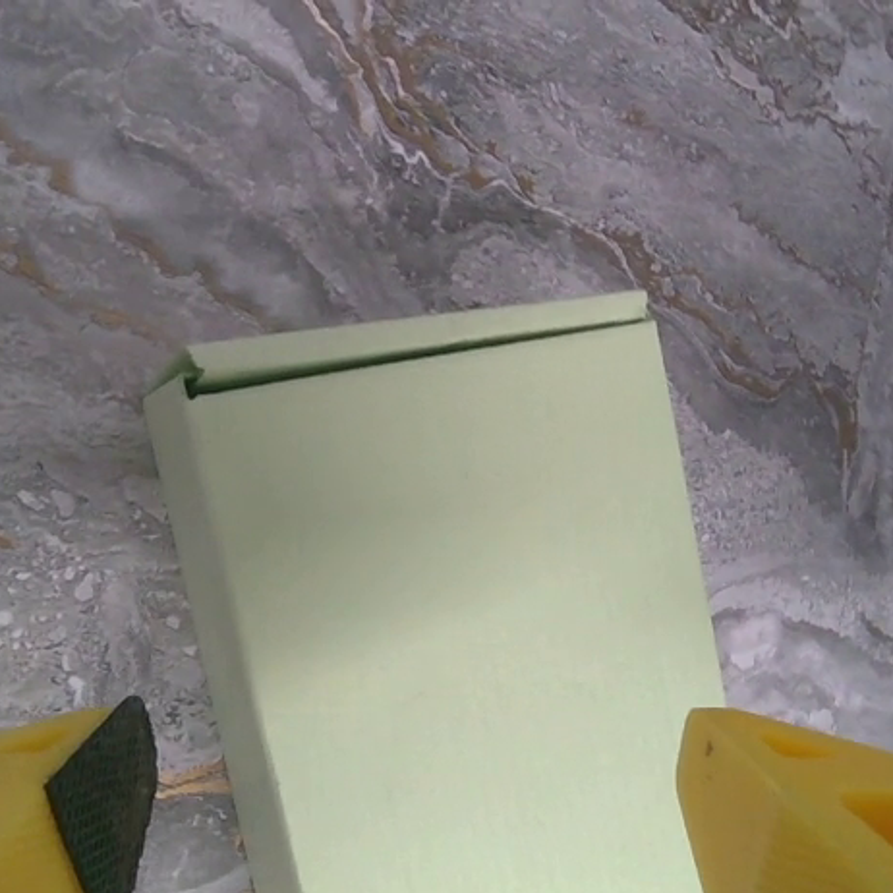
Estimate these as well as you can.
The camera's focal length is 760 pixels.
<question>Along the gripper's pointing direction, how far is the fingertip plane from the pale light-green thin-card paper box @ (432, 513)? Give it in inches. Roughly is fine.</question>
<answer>2 inches</answer>
